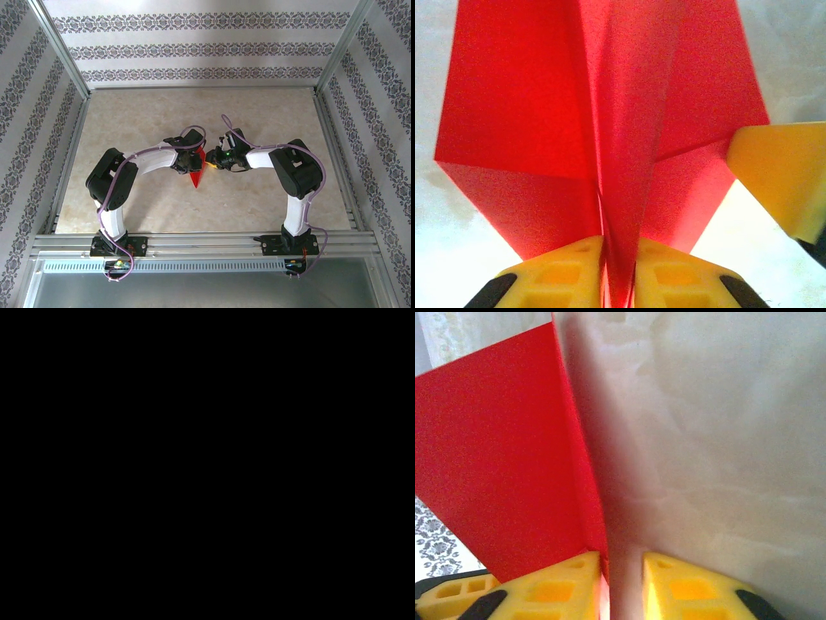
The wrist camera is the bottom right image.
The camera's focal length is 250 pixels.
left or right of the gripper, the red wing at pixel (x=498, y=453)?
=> left
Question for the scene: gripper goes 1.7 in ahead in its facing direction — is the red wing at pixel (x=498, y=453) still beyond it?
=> no
